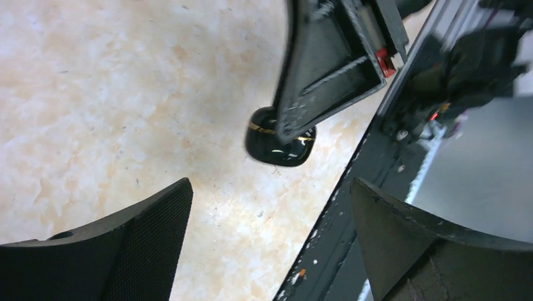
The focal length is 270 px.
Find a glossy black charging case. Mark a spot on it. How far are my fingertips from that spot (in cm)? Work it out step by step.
Where the fingertips would meet: at (270, 185), depth ~ 14.9 cm
Glossy black charging case: at (276, 146), depth ~ 20.0 cm
Forward = object depth - fingertip depth = 20.0 - 14.9 = 5.1 cm
Right of the fingertips ~ 0.4 cm
Down from the fingertips ~ -2.2 cm
Distance = sqrt(forward**2 + right**2 + down**2) = sqrt(5.1**2 + 0.4**2 + (-2.2)**2) = 5.6 cm
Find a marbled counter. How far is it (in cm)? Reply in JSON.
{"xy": [94, 94], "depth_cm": 30.5}
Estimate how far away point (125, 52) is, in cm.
31.5
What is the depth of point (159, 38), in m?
0.327
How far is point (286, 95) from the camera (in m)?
0.185
